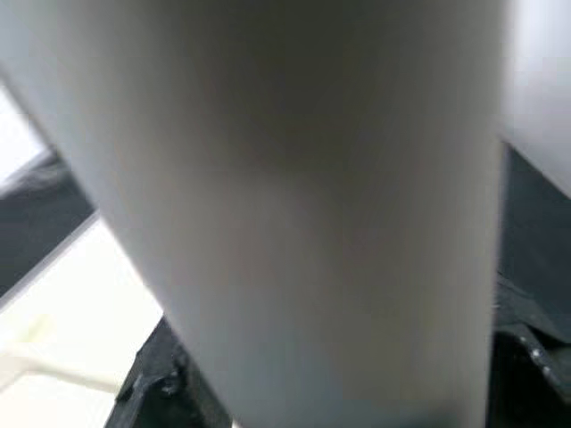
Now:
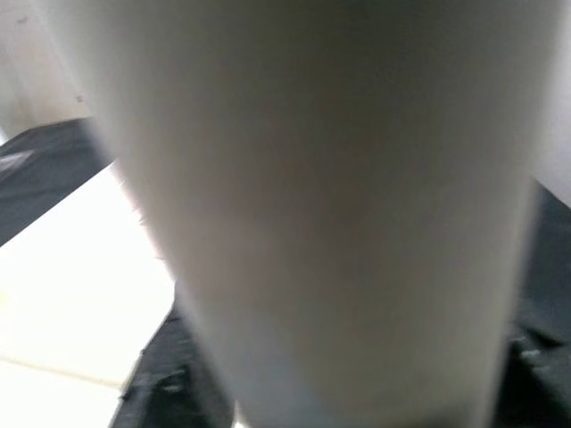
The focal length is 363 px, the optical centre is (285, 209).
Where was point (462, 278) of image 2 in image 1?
[417, 353]
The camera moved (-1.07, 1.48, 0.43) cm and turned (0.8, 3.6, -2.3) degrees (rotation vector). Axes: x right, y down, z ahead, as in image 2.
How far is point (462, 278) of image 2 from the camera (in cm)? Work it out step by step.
In image 1: (417, 353)
Lens distortion: small
Corrected for the turn = (417, 353) rotated by (-0.8, -3.6, 2.3) degrees = (387, 361)
Parallax in y = 361 - 278 = 83 px
Pixels from centre = 361 - 209 = 152 px
Depth = (focal length * move down - pixels from centre * move ahead) / parallax = (363 * 1.48 - 152 * 0.43) / 83 = (537.24 - 65.36) / 83 = 471.88 / 83 = 5.7 cm
